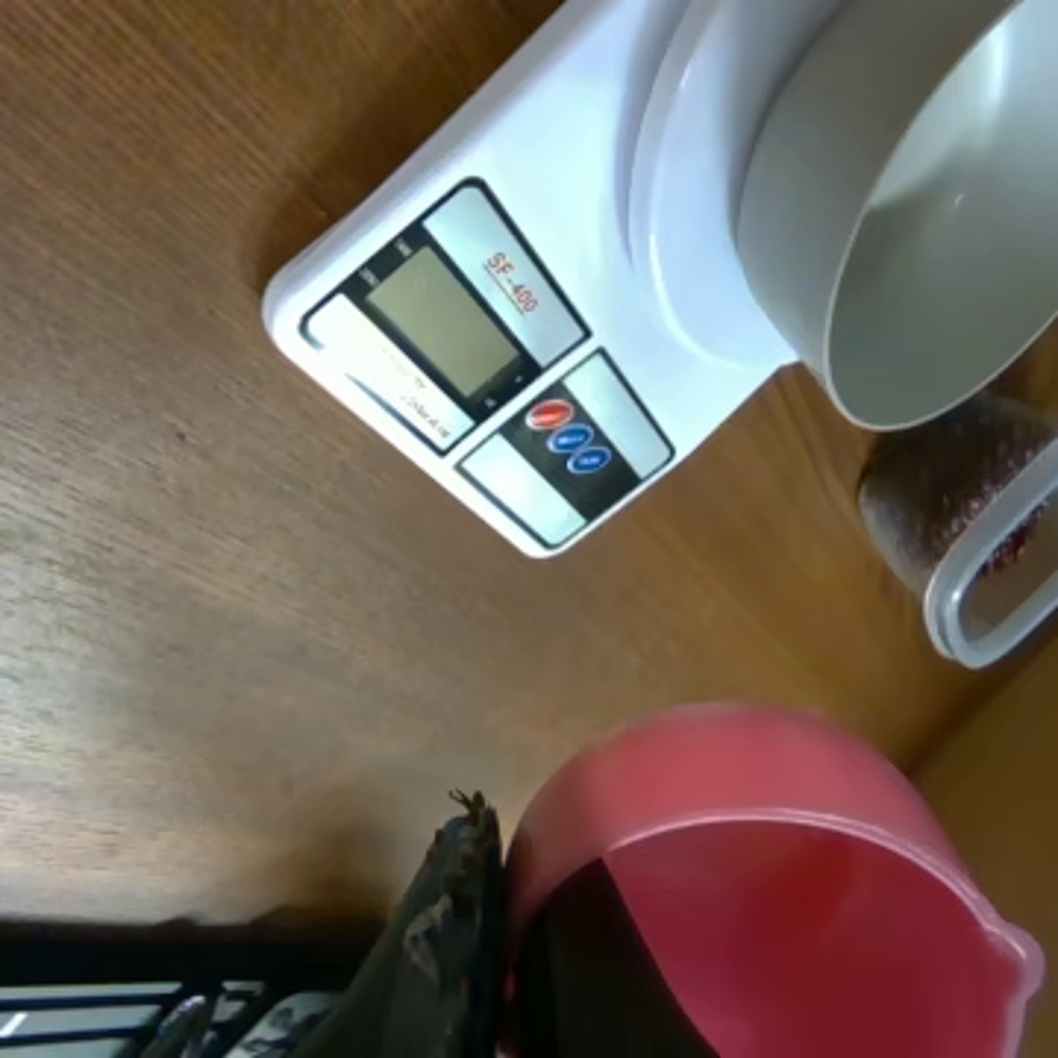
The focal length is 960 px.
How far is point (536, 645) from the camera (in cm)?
39.9
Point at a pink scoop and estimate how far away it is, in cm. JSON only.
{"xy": [836, 950], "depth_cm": 10.2}
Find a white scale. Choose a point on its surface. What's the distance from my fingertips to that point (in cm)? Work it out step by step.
Where the fingertips would meet: at (523, 868), depth ≈ 9.5 cm
White scale: at (521, 312), depth ≈ 25.6 cm
Ahead = object depth − fingertip depth = 25.6 − 9.5 = 16.1 cm
Right of the fingertips ≈ -0.2 cm
Down from the fingertips ≈ -9.2 cm
Total distance = √(ahead² + right² + down²) = √(16.1² + (-0.2)² + (-9.2)²) = 18.5 cm
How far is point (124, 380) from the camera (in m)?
0.23
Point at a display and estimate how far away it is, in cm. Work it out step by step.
Pixel: (424, 298)
Edge pixels: (419, 348), (475, 297)
Span in the image = √((475 − 419)² + (348 − 297)²) = 76 px
True span ≈ 2.0 cm
Depth = focal length × true span / span in the image = 960 × 2.0 / 76 = 25.3 cm
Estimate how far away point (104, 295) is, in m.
0.21
